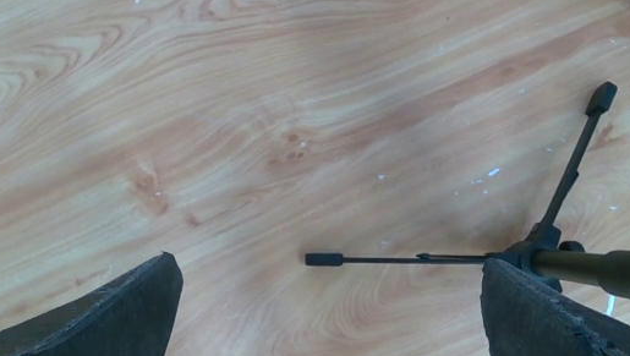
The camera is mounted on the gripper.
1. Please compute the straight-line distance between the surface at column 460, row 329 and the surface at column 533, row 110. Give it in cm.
14.4cm
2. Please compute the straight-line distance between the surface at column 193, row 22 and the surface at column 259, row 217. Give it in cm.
12.6cm
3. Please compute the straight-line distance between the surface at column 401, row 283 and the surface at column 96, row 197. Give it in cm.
19.1cm
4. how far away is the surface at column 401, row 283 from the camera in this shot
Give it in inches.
12.5in
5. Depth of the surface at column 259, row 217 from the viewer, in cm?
32.0cm
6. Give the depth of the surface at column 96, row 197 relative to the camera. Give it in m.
0.321m
